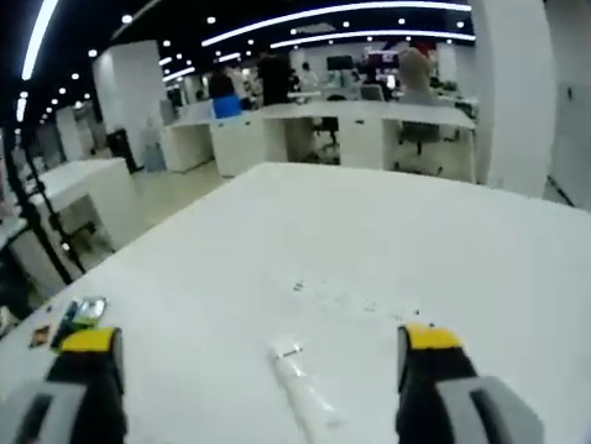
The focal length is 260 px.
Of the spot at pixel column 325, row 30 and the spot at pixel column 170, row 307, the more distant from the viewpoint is the spot at pixel column 325, row 30.
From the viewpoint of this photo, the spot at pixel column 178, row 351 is 32 cm away.
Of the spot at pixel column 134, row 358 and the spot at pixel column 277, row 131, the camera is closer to the spot at pixel column 134, row 358.
